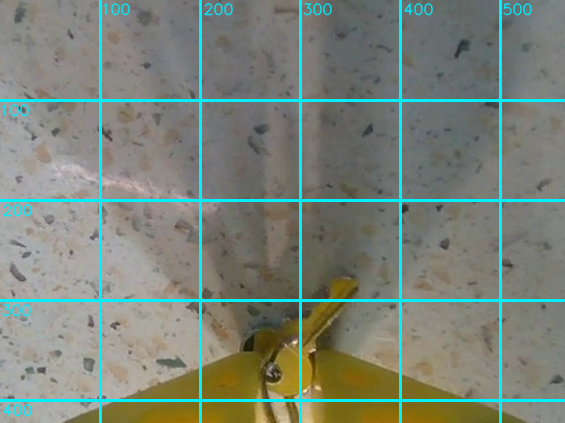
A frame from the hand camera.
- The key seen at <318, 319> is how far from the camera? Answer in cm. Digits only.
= 8.9
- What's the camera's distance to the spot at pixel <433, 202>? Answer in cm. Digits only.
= 7.8
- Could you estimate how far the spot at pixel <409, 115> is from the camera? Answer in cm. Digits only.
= 7.4
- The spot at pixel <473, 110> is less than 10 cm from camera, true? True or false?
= true
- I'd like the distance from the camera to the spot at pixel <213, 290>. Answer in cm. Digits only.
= 9.2
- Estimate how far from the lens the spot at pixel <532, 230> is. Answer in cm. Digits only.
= 7.7
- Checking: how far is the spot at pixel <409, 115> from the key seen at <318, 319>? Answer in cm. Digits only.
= 3.7
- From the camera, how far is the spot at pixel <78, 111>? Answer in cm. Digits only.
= 8.3
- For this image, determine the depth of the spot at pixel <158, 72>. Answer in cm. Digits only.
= 7.8
